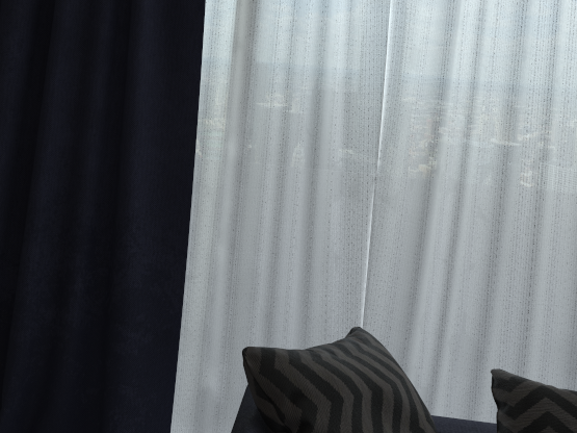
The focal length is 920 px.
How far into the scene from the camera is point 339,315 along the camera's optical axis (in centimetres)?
310

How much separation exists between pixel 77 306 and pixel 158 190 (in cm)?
47

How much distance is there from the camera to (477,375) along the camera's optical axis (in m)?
3.05

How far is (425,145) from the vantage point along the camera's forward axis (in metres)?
3.02

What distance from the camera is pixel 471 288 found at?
122 inches

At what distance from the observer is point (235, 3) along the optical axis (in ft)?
10.1

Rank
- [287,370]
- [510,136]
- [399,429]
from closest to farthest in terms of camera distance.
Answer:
[287,370]
[399,429]
[510,136]

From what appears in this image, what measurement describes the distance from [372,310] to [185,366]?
2.15ft

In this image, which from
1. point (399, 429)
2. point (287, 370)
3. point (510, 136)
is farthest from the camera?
point (510, 136)

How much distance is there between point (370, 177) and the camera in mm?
3055

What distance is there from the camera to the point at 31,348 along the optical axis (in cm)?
305

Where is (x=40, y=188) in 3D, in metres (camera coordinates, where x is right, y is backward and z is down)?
(-0.82, -2.98, -0.09)

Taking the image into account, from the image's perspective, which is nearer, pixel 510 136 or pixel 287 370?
pixel 287 370

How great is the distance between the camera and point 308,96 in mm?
3065

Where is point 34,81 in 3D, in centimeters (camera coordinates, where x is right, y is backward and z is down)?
(-87, -306, -46)

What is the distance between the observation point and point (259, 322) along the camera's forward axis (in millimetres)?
3116

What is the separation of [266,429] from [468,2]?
1.66m

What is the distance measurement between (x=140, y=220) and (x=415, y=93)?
1004 mm

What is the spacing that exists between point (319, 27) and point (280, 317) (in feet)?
3.18

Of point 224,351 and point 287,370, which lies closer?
point 287,370

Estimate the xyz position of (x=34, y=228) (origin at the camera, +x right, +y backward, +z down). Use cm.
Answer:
(-84, -299, 4)

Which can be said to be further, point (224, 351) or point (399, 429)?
point (224, 351)

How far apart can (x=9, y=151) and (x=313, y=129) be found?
1.02 m
